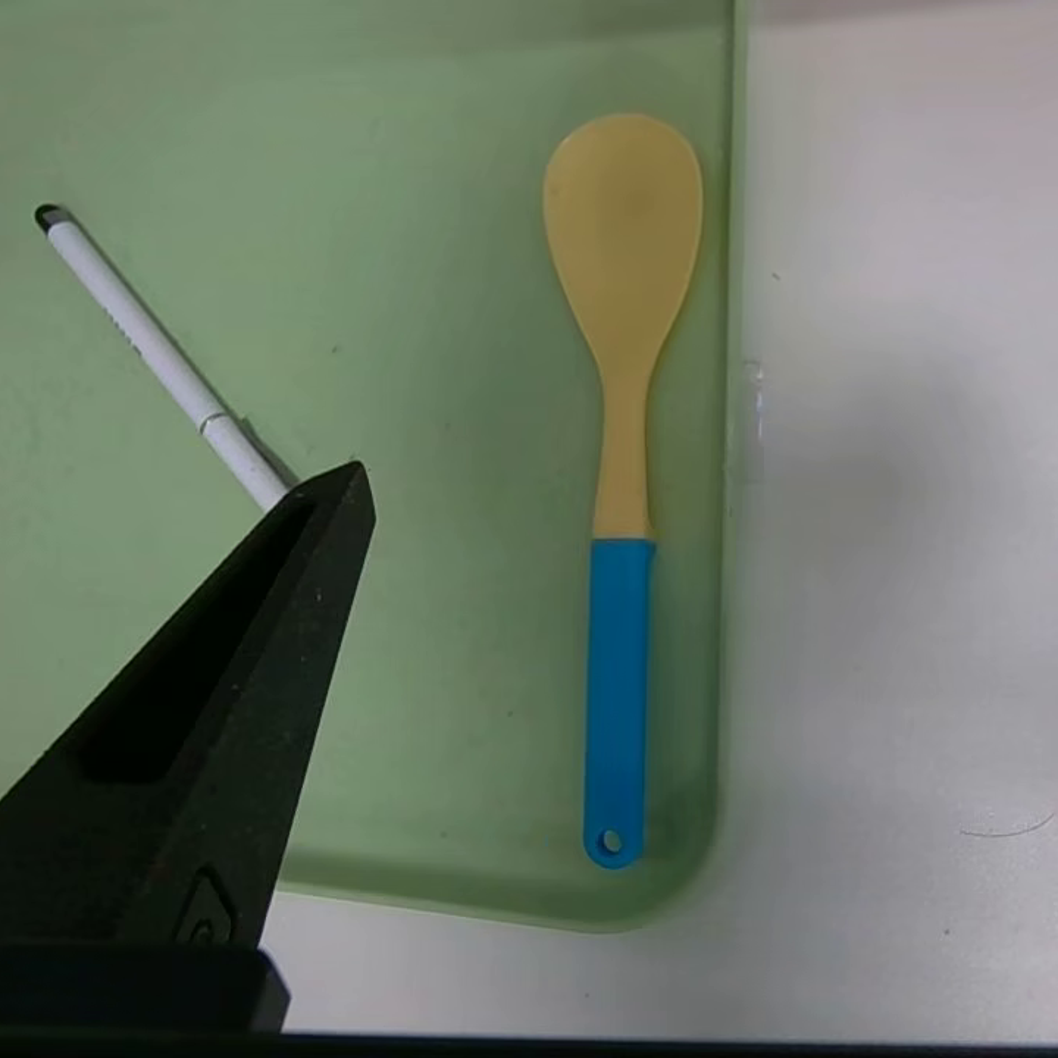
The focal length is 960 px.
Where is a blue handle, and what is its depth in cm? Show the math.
Position in the image: (619, 556)
Edges: (612, 867), (623, 540)
Span in the image = sqrt((623 - 612)**2 + (867 - 540)**2) = 327 px
Physical span ~ 7.7 cm
Distance = focal length * physical span / span in the image = 960 * 7.7 / 327 = 22.6 cm
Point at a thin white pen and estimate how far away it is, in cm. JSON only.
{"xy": [221, 431], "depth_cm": 26.5}
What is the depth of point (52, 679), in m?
0.286
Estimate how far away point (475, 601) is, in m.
0.253
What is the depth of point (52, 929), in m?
0.065
